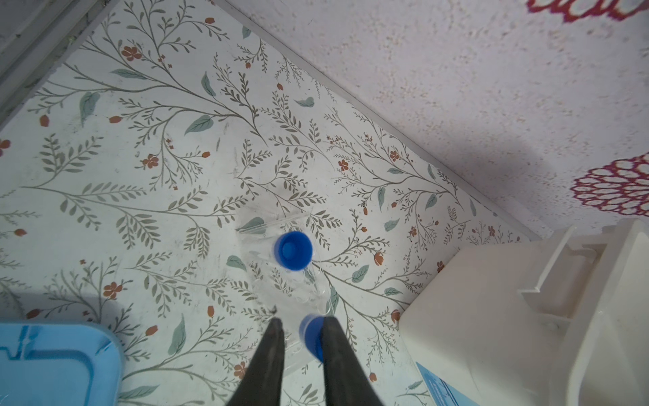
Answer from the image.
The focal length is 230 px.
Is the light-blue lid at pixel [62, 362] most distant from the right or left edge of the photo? Right.
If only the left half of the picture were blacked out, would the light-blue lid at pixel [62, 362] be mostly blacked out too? Yes.
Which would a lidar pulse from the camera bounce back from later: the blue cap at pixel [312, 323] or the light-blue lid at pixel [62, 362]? The light-blue lid.
